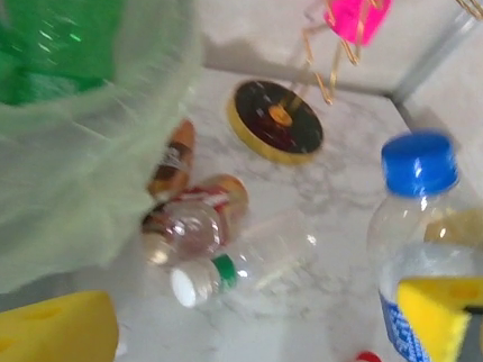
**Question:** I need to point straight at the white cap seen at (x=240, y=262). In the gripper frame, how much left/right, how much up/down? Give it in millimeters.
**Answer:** 58 millimeters left, 207 millimeters down.

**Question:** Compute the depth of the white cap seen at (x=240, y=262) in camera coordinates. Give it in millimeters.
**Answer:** Approximately 425 millimeters.

